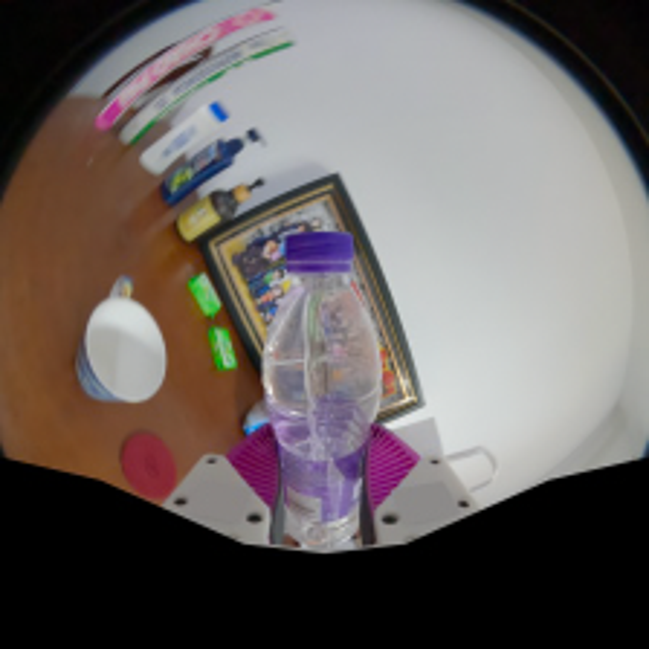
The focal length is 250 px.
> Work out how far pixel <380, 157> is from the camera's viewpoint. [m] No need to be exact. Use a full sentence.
In this image, the depth of pixel <380, 157> is roughly 0.50 m.
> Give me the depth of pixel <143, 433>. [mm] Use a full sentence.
The depth of pixel <143, 433> is 235 mm.
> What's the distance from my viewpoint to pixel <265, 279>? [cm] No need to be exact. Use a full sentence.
The camera is separated from pixel <265, 279> by 53 cm.
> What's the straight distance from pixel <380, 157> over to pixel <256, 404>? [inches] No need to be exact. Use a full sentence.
The 3D distance between pixel <380, 157> and pixel <256, 404> comes to 25 in.
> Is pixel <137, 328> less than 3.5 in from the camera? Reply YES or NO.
NO
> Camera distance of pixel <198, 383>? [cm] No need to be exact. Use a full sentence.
The distance from the camera to pixel <198, 383> is 38 cm.
